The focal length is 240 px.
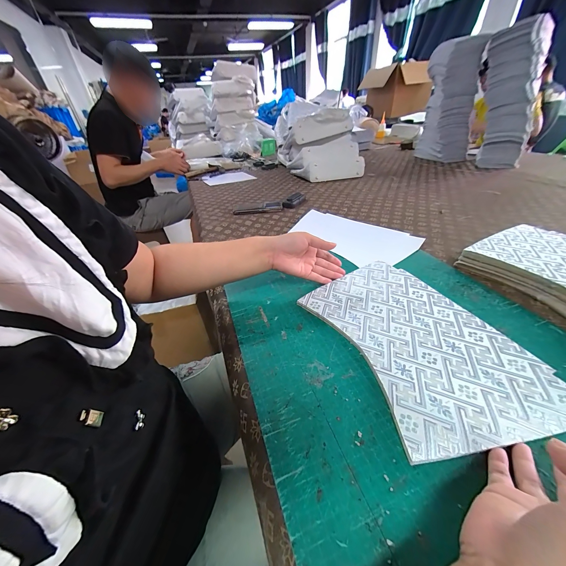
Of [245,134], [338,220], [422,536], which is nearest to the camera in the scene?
[422,536]

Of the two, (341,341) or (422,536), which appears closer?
(422,536)

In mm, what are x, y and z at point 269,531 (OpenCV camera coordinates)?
(-12, 220, 211)

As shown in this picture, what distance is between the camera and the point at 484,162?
46.49 inches

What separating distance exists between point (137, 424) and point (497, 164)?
1624 mm

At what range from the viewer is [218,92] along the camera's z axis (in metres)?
1.837

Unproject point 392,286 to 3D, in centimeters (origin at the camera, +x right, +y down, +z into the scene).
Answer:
(19.7, 0.6, 43.0)

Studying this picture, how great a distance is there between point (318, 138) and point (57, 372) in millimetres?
1349

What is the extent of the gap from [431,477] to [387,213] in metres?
0.689

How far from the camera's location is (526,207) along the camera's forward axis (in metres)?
0.723

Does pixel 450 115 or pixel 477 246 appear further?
pixel 450 115

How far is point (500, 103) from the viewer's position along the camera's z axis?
1.030 meters

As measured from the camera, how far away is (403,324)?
357 millimetres

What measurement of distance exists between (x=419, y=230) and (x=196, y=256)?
0.583 meters

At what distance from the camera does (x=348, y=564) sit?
0.180 m

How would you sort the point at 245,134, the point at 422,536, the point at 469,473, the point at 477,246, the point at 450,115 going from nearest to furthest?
1. the point at 422,536
2. the point at 469,473
3. the point at 477,246
4. the point at 450,115
5. the point at 245,134

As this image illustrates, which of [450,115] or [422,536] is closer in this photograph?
[422,536]

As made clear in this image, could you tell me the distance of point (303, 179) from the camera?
1181mm

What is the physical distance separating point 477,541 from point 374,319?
249 mm

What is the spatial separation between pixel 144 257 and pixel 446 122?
1.677 meters

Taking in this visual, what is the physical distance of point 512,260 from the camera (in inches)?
16.75

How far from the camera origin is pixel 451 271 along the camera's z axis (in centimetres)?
47.4

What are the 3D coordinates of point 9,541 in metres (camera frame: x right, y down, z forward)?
(-0.111, 0.105, 0.096)
